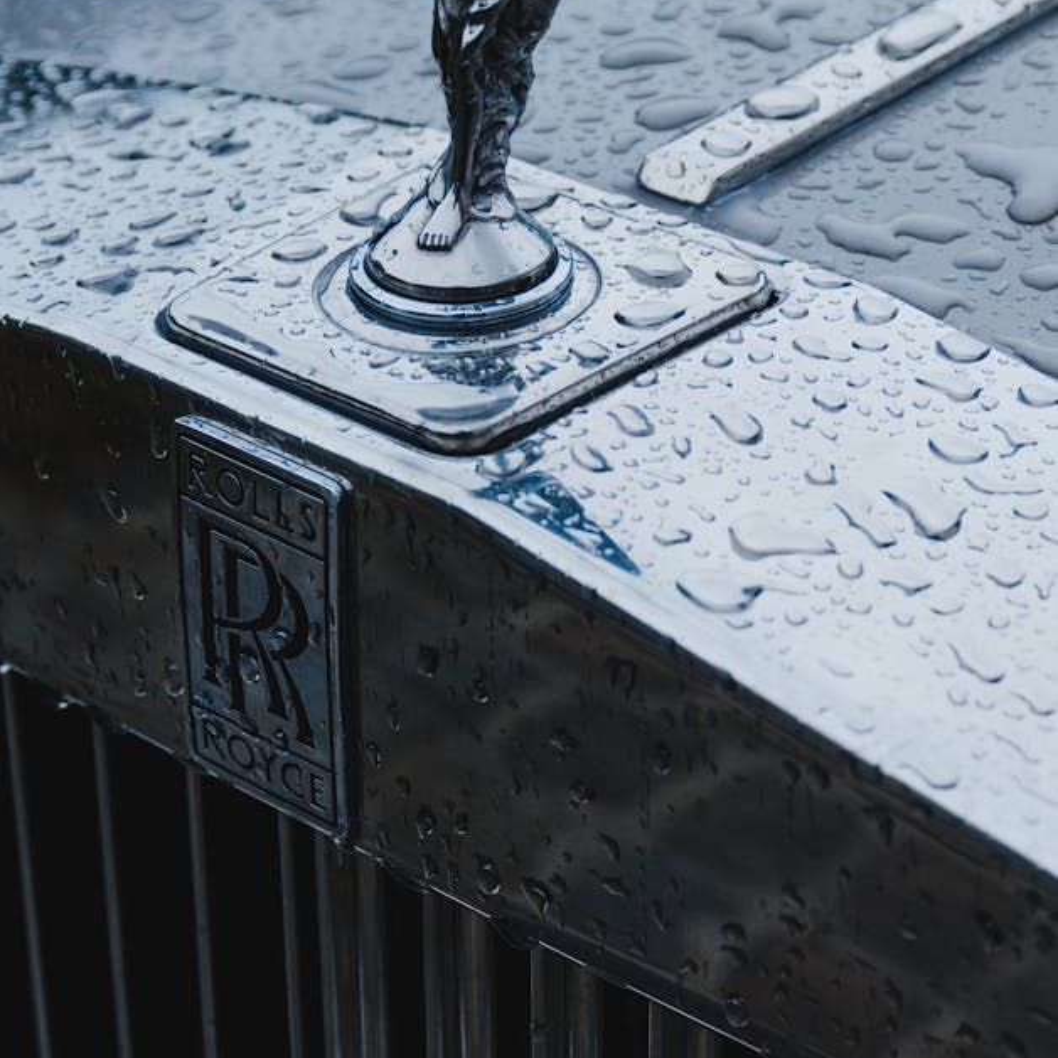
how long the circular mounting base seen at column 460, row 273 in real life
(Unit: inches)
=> 1.2 in
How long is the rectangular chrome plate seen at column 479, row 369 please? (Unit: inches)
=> 3.1 in
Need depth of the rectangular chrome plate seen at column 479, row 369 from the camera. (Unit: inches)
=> 20.0 in
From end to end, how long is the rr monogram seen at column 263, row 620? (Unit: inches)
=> 2.0 in
